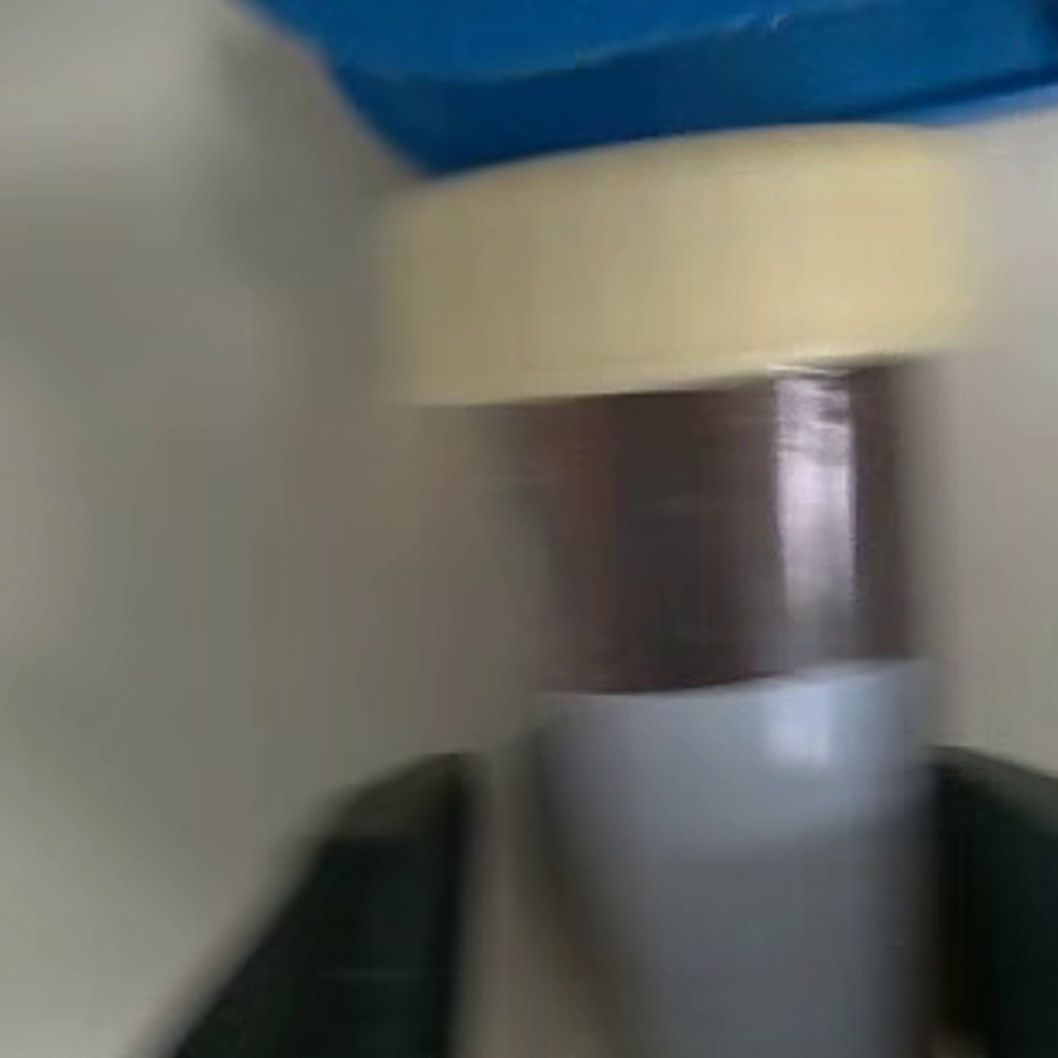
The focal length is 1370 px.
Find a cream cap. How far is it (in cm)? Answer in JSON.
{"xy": [700, 258], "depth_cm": 7.5}
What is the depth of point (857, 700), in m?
0.084
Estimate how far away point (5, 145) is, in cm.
9.7
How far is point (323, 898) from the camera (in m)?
0.080
